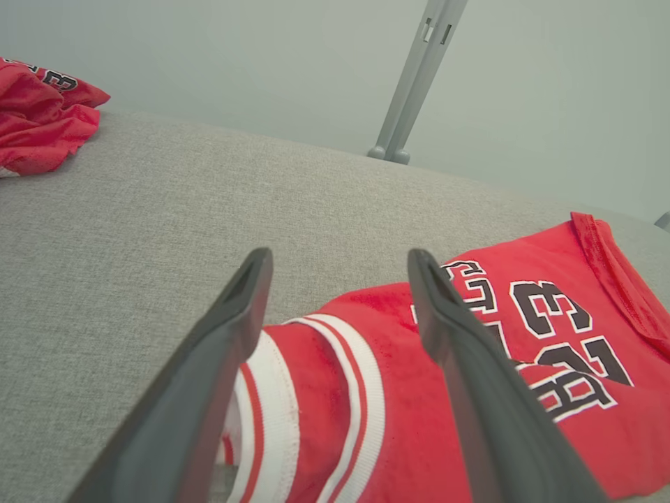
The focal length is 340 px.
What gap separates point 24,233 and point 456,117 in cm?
75.0

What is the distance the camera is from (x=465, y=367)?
0.242 ft

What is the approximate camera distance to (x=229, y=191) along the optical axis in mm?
278

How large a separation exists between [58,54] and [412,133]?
664 mm

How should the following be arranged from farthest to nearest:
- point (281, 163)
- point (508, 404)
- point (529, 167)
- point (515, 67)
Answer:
point (529, 167) → point (515, 67) → point (281, 163) → point (508, 404)

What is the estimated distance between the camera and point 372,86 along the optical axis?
0.650m

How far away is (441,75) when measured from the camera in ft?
2.164

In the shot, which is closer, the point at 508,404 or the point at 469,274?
the point at 508,404

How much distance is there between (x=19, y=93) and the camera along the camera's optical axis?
0.220 m

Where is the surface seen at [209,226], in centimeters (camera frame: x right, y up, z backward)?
(-9.0, 1.8, -24.2)

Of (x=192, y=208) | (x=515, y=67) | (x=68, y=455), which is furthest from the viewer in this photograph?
(x=515, y=67)

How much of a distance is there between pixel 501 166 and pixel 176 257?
0.817 meters

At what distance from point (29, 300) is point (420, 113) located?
0.714 meters

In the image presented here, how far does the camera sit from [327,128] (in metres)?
0.698

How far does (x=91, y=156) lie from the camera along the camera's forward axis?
266 millimetres

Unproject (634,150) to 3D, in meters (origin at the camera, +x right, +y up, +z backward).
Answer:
(0.733, 0.247, -0.813)

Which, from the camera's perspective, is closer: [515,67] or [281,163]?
[281,163]

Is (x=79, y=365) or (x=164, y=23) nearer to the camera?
(x=79, y=365)

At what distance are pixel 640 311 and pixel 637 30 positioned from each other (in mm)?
685

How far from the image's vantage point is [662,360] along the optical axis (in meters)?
0.243

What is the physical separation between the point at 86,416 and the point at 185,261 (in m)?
0.096

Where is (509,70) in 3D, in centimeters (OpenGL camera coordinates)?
(34.7, 36.0, -66.2)

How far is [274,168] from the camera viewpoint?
32.6cm
